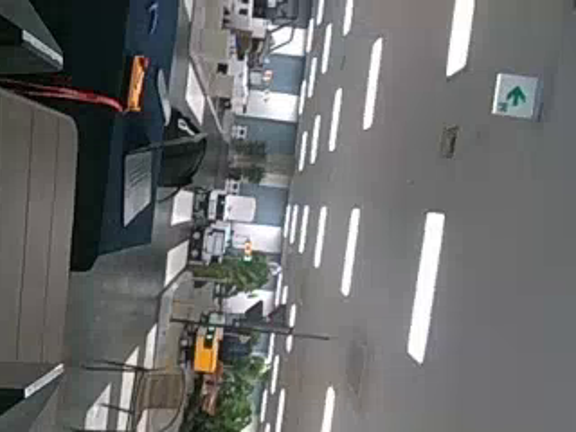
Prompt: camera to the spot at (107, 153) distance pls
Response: Maybe 102.7 cm.

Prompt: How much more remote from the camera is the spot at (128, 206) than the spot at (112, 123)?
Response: Something like 17.4 cm.

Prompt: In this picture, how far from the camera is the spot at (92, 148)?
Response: About 103.2 cm.

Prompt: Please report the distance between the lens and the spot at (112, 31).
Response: The spot at (112, 31) sits about 107.0 cm away.

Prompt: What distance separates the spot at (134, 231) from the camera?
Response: That's 130.9 cm.

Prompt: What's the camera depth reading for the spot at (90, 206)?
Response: Estimated at 103.0 cm.

